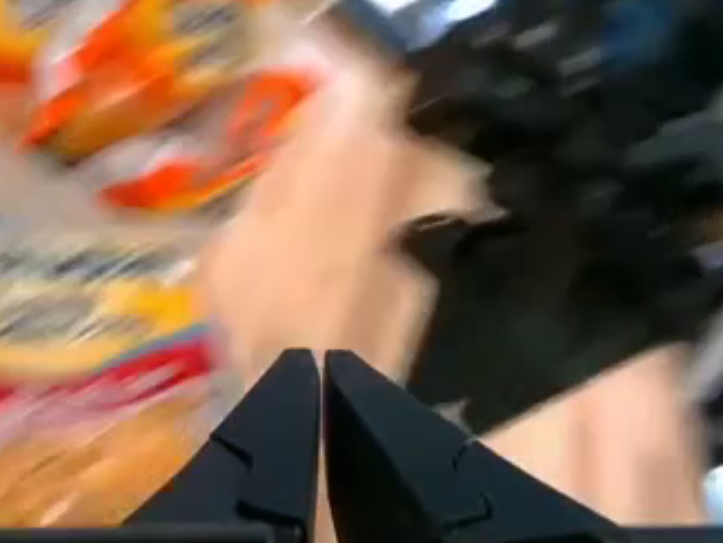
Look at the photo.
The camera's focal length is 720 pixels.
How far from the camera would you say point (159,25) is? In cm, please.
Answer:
Maybe 31.2 centimetres.
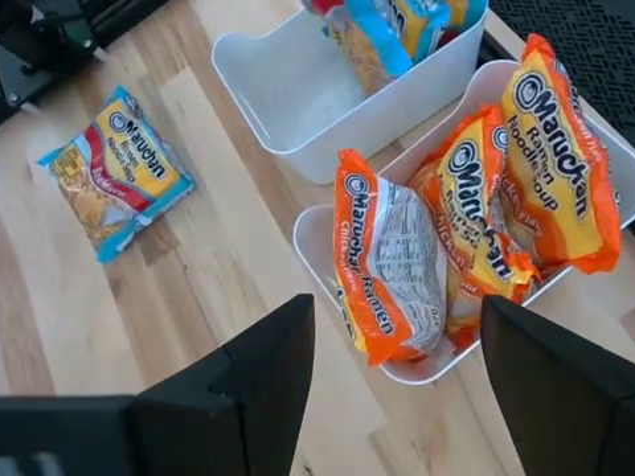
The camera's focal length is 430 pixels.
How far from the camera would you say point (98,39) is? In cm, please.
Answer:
Maybe 52.8 centimetres.
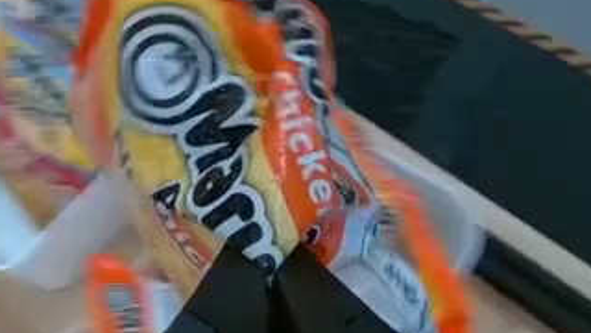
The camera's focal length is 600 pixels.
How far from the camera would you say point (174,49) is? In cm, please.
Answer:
Maybe 10.3 centimetres.
